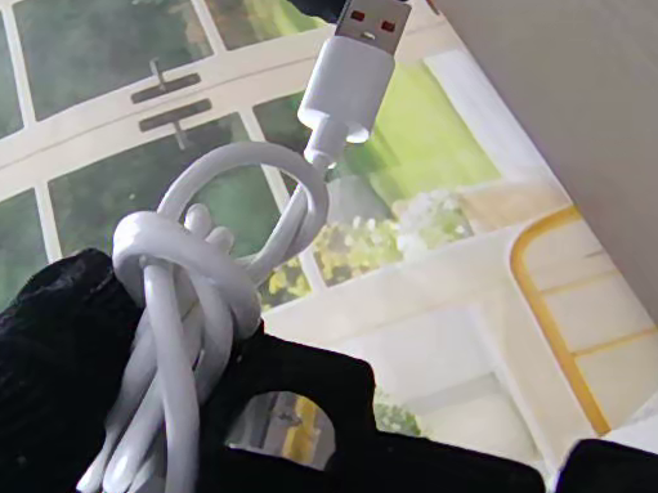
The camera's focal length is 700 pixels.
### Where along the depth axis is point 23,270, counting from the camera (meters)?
0.555 meters.

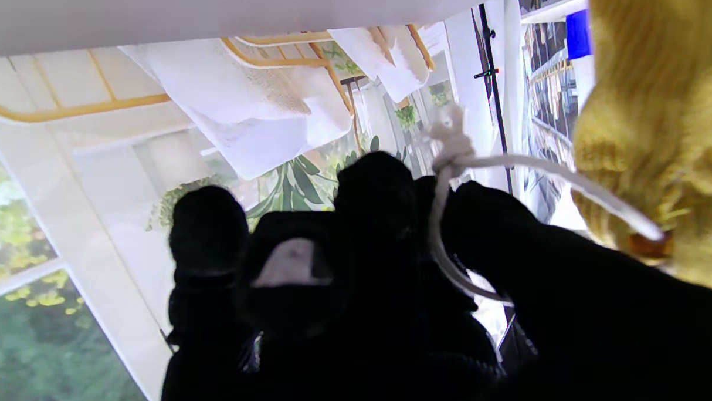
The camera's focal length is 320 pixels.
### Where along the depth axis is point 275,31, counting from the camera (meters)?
0.512 meters.

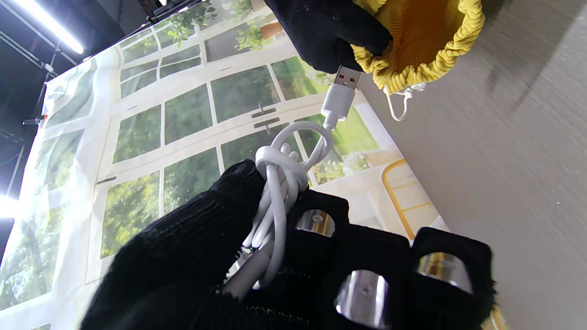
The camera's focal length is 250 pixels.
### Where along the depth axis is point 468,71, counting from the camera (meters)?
0.273 meters.

